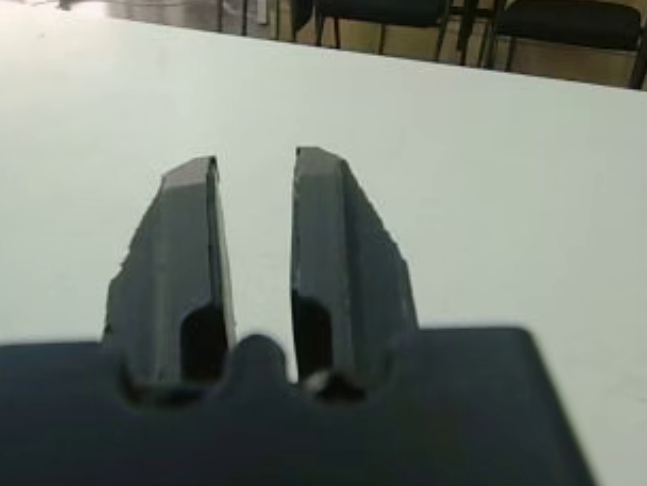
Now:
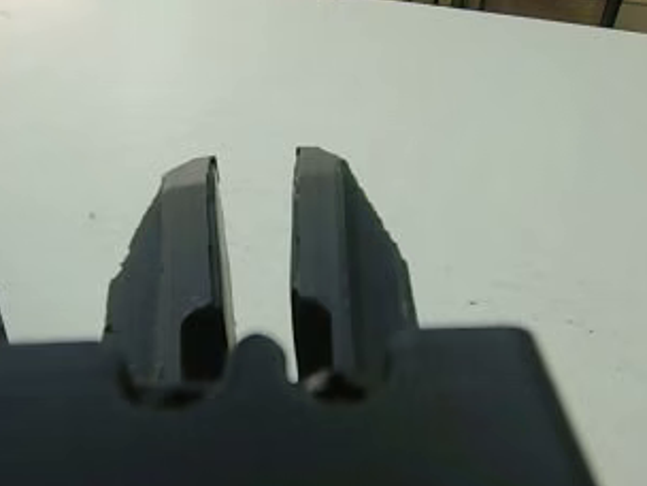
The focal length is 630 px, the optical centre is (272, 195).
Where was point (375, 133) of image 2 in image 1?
[422, 198]
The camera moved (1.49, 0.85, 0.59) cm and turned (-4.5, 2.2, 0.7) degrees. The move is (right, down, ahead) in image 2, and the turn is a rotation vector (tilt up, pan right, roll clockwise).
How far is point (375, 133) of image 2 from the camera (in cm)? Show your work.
Same point in image 1: (422, 198)
Lens distortion: small
Corrected for the turn = (422, 198) rotated by (4.5, -2.2, -0.7) degrees = (397, 147)
Parallax in x = 397 - 375 = 22 px
Pixels from centre = 397 - 272 = 125 px
Depth = (focal length * move right - pixels from centre * move ahead) / parallax = (630 * 1.49 - 125 * 0.59) / 22 = (938.7 - 73.75) / 22 = 864.95 / 22 = 39.3 cm
